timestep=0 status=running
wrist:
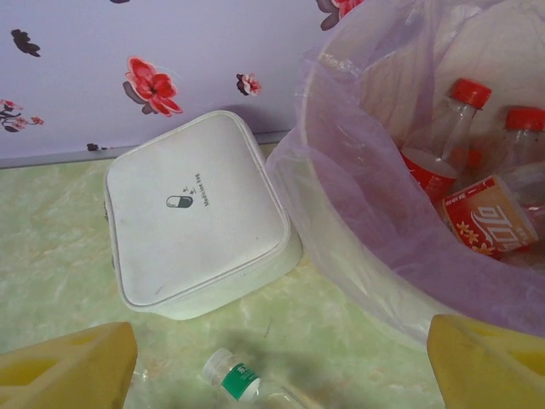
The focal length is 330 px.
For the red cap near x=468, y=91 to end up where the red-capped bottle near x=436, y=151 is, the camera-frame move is 0.9 cm to the left, 4.7 cm down and 4.3 cm forward.
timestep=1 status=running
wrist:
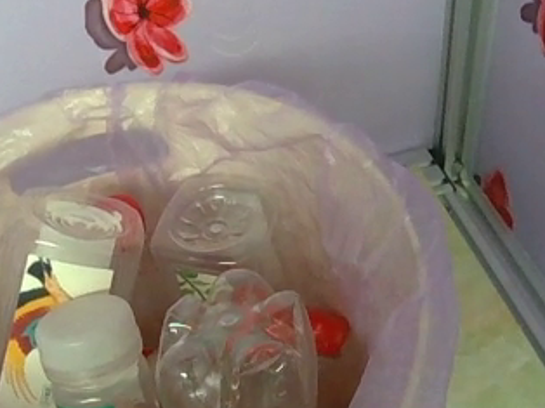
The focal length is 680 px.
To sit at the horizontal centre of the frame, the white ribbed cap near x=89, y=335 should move right.
